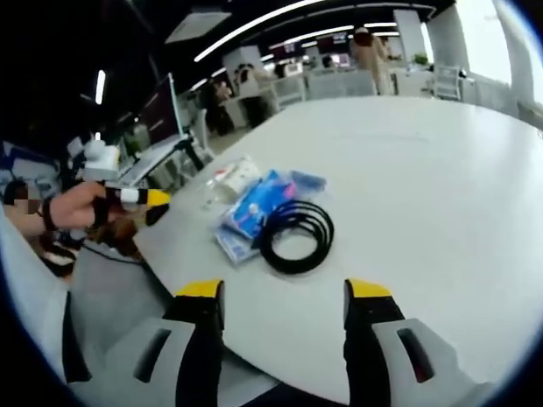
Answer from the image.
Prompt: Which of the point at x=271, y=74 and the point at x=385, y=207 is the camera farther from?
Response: The point at x=271, y=74.

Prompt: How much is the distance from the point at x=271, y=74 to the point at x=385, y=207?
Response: Roughly 364.5 centimeters.

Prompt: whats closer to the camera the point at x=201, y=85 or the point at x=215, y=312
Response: The point at x=215, y=312.

